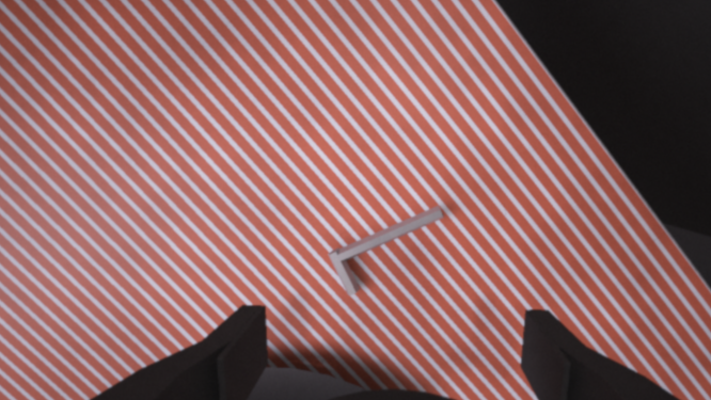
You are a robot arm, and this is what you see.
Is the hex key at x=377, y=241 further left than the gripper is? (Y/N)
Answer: Y
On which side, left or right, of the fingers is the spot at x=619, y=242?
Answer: Right
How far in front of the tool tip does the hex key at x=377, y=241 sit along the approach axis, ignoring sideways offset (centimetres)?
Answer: Around 7.4 cm
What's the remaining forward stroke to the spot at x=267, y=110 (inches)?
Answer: Around 3.3 in
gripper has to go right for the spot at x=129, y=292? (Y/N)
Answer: N
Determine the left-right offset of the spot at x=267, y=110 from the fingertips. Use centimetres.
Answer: 7.6 cm to the left
